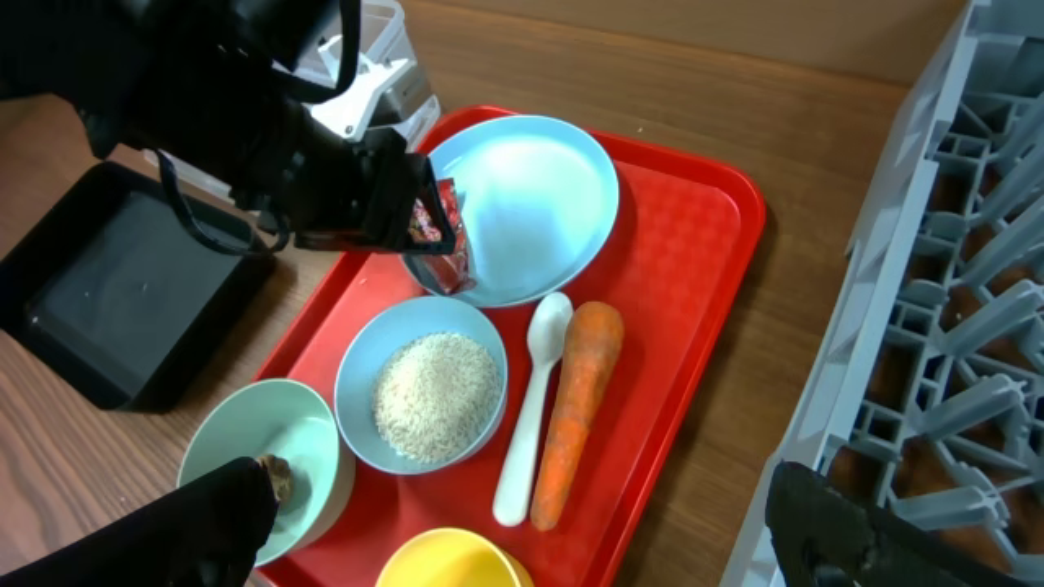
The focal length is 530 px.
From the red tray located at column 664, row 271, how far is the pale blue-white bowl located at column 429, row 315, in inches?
Looks like 6.8 inches.
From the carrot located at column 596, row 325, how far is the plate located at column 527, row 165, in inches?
Looks like 7.1 inches.
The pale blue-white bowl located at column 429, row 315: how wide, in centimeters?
Around 11.5 centimeters across.
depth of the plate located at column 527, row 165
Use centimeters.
Maybe 45.6 centimeters.
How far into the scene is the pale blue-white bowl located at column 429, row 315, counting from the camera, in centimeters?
38.0 centimeters, roughly.
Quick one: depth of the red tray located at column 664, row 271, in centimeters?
The red tray located at column 664, row 271 sits about 38.6 centimeters away.
